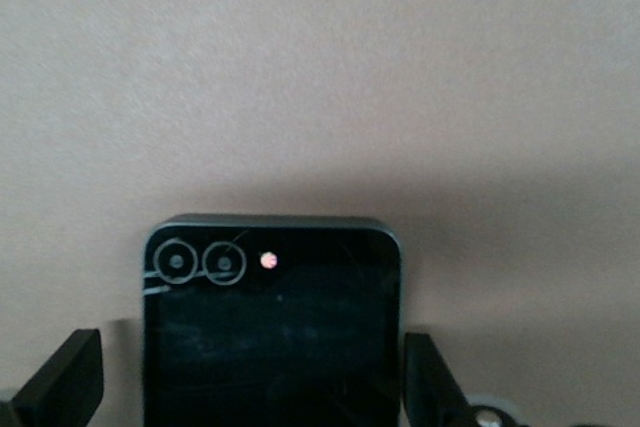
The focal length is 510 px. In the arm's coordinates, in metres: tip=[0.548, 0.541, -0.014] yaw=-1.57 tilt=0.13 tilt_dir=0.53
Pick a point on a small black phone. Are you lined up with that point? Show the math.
Small black phone: pixel (272, 342)
Spot straight below the gripper: (257, 345)
Error right in the image: about 0.007 m
Error up in the image: about 0.009 m
Image right, in the arm's axes = (cos(yaw), sin(yaw)) = (cos(-1.57), sin(-1.57)) = (0.001, -1.000)
Image up, in the arm's axes = (-sin(yaw), cos(yaw)) = (1.000, 0.001)
Move = error right * image right + error up * image up = 0.007 * (0.001, -1.000) + 0.009 * (1.000, 0.001) = (0.009, -0.007) m
New position = tip + move = (0.548, 0.541) + (0.009, -0.007) = (0.557, 0.534) m
Distance to move = sqrt(0.009^2 + (-0.007)^2) = 0.011 m
Lined up (within 0.02 m)? 0.011 < 0.02, so yes
